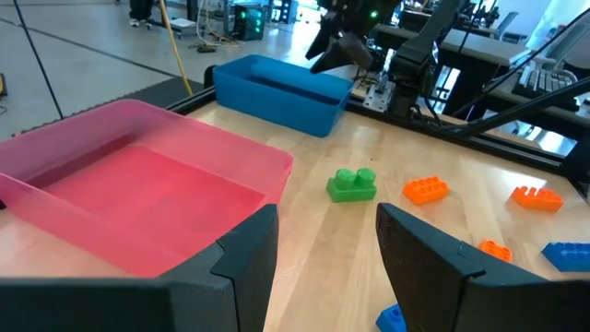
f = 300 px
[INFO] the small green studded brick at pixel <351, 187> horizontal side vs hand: right
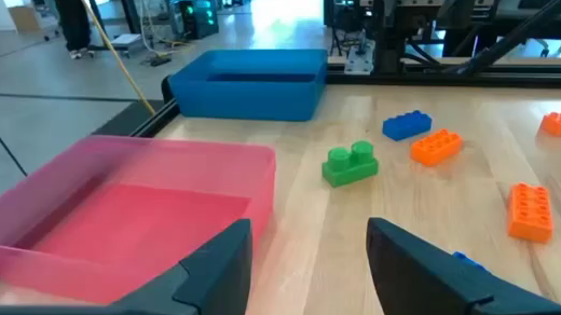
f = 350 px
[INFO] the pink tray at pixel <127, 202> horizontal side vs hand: left
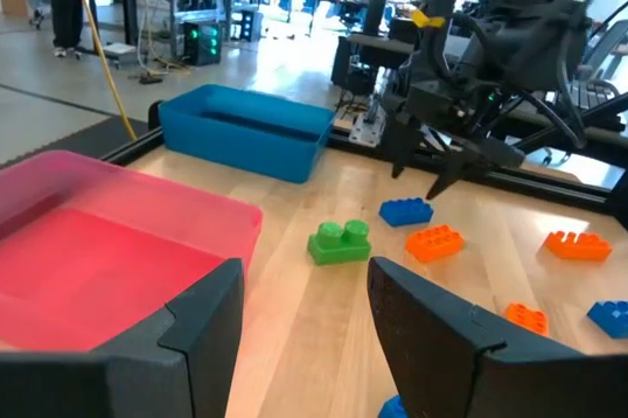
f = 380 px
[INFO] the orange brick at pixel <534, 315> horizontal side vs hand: right
